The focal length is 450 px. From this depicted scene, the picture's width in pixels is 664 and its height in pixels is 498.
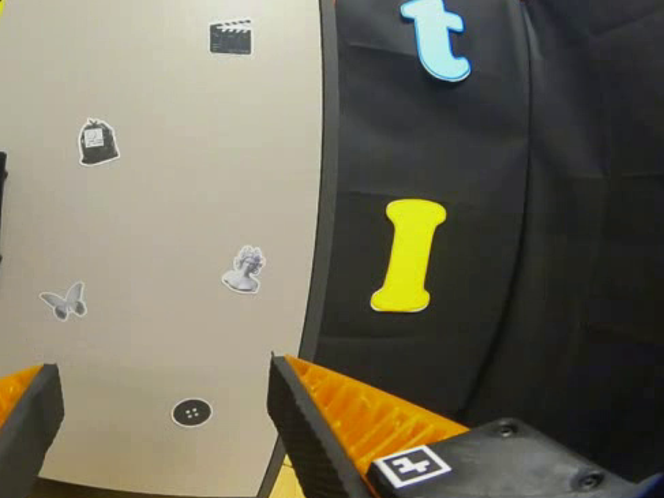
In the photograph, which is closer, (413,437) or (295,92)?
(413,437)

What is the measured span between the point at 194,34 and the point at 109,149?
15.3 centimetres

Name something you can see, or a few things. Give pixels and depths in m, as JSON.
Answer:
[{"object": "door", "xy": [153, 213], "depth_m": 0.369}]

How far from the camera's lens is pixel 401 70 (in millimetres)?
957

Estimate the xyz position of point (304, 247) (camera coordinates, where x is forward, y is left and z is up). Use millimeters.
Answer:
(400, 25, 2)

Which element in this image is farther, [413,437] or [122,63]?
[122,63]

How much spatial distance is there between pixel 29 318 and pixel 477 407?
3.460 ft

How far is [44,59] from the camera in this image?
0.315m

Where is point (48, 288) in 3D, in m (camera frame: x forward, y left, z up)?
(0.352, 0.263, -0.054)

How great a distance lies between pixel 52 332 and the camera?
359mm

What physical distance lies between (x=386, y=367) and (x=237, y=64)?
2.812 feet

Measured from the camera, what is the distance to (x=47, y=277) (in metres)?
0.350

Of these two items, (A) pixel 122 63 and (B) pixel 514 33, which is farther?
(B) pixel 514 33

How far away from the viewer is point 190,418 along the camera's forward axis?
40.7 centimetres

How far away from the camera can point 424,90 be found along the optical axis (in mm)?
970

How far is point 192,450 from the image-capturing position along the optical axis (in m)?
0.413

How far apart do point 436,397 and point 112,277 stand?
3.063ft

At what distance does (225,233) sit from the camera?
1.270 ft
